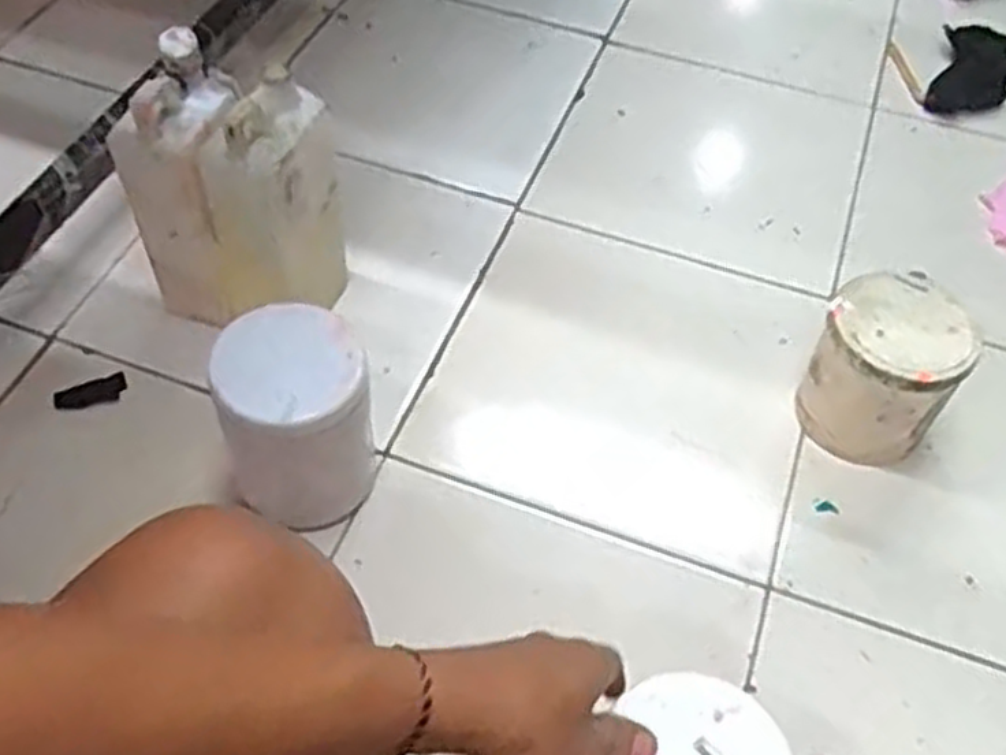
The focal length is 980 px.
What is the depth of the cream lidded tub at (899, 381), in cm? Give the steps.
Opposite edges: (940, 286), (820, 447)
Actual size ≈ 15.3 cm
Size in the image = sqrt((940 - 820)^2 + (447 - 286)^2) = 201 px
Depth = focal length * actual size / size in the image = 980 * 15.3 / 201 = 74.6 cm
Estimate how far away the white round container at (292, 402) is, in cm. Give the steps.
Opposite edges: (292, 302), (292, 529)
Actual size ≈ 15.6 cm
Size in the image = 529 - 302 = 227 px
Depth = focal length * actual size / size in the image = 980 * 15.6 / 227 = 67.3 cm
